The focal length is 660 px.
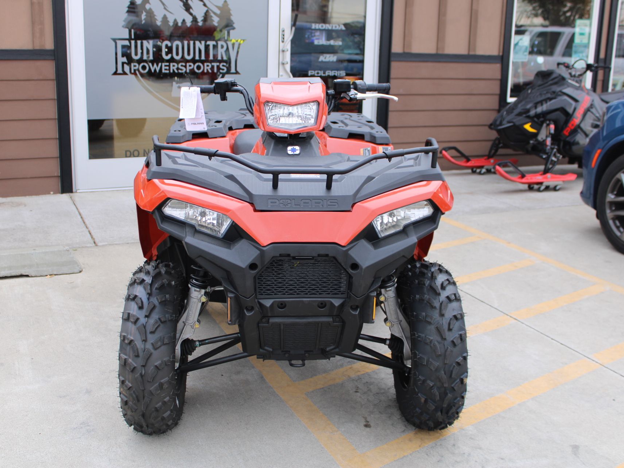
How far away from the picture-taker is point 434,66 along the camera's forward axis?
8199 mm

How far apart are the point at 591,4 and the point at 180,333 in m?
8.69

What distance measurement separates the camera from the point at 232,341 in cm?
296

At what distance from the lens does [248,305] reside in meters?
2.49

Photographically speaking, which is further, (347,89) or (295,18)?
(295,18)

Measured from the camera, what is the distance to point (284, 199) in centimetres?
247

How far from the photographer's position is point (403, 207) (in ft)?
8.41

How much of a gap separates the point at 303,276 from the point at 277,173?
1.30ft

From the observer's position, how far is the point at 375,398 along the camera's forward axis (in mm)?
3181

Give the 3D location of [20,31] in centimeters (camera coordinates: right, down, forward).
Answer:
(-270, -188, 609)

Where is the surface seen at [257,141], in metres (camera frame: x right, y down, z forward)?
(-0.27, -0.46, 3.28)

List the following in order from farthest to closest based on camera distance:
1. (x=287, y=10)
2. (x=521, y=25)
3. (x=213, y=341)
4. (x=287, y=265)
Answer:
(x=521, y=25), (x=287, y=10), (x=213, y=341), (x=287, y=265)

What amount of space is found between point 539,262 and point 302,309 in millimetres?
3316

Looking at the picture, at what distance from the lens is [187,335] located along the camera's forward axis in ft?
9.01

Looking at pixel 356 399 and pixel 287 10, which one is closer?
pixel 356 399

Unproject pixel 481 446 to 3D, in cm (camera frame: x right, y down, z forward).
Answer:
(73, 91, 286)

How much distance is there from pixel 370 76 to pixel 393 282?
225 inches

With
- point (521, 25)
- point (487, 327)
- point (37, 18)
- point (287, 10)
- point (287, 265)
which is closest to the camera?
point (287, 265)

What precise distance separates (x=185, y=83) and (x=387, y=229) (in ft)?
16.5

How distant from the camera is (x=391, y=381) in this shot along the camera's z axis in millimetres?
3336

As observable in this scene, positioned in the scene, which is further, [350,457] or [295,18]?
[295,18]

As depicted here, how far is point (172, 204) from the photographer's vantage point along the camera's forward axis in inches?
99.8

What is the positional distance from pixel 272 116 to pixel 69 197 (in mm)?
4138
